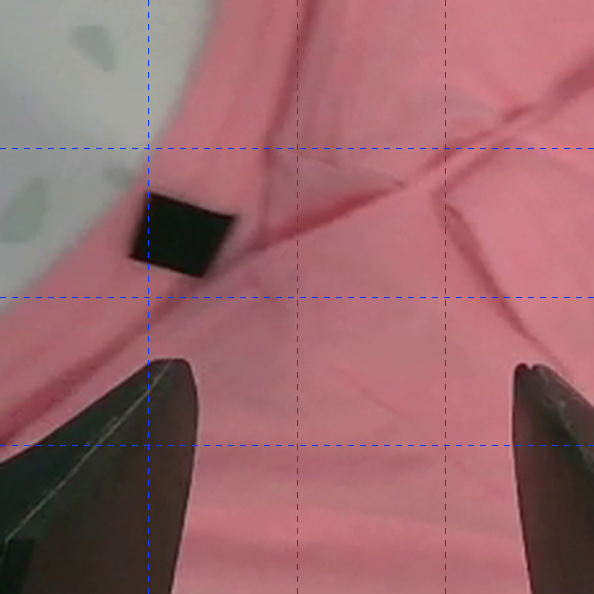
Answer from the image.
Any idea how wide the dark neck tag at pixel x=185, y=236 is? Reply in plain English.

It measures about 0.018 m.

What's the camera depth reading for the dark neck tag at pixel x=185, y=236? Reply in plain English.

It's 0.228 m away.

